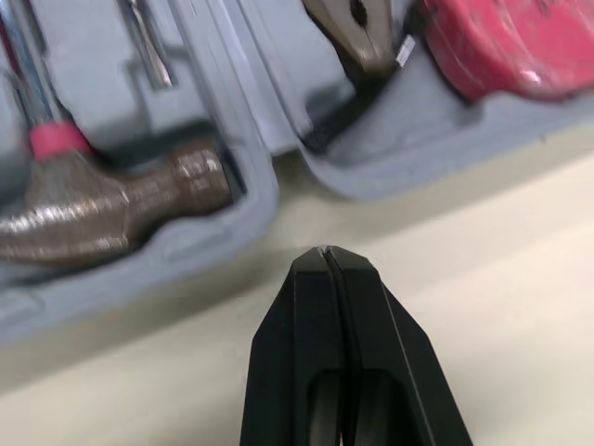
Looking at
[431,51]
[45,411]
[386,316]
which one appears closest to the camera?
[386,316]

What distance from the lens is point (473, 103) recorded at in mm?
106

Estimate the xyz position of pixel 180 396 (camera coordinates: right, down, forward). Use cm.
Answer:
(-3.0, 4.3, 9.2)

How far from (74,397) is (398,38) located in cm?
12.8

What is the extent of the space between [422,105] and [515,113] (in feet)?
0.08

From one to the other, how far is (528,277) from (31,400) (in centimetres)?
13.6

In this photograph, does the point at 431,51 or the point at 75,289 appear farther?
the point at 431,51

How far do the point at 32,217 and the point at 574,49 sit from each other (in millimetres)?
138

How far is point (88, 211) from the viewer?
0.266 ft

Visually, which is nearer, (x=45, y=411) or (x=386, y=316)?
(x=386, y=316)

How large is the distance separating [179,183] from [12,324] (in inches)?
1.79

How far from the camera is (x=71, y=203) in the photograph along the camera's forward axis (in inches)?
3.21

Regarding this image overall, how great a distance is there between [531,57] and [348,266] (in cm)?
7.1

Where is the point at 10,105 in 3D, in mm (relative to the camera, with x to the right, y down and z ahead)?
(-71, -30, 88)

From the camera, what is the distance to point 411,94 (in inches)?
4.09

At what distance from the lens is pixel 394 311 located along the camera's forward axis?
0.07 m

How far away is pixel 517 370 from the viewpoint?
0.326 ft

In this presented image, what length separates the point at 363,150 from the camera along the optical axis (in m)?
0.10

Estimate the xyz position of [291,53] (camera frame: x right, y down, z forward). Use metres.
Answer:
(-0.002, -0.045, 0.094)

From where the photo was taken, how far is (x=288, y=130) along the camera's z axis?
3.52 inches

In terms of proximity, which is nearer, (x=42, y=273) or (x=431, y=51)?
(x=42, y=273)

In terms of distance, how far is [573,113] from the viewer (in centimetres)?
9.7

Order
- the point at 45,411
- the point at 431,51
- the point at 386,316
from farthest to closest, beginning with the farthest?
the point at 431,51
the point at 45,411
the point at 386,316
